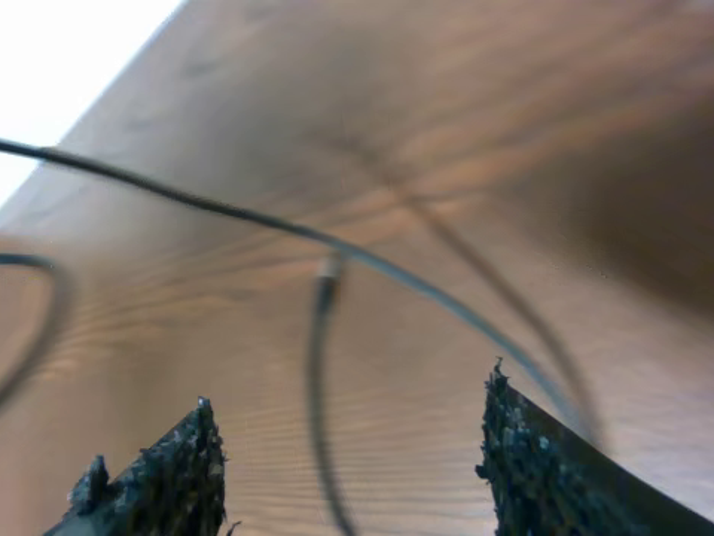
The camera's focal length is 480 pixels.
Prompt: Camera distance of point (317, 450) in m? Format: JSON
Response: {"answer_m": 0.273}

Prompt: Point (420, 152) is how far from the camera in m? Format: JSON
Response: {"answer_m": 0.266}

Prompt: How much farther into the scene does point (112, 224) lie than point (463, 276) in m? Format: JSON
Response: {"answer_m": 0.256}

Prompt: Which is the more faraway one, point (446, 104) or point (693, 246)? Format: JSON
Response: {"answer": "point (446, 104)"}

Prompt: How far is point (267, 256) from me, looking through this camera in m? Format: JSON
Response: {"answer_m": 0.329}

Prompt: Q: distance between point (446, 104) and point (112, 224) in m? Format: JSON
Response: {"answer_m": 0.386}

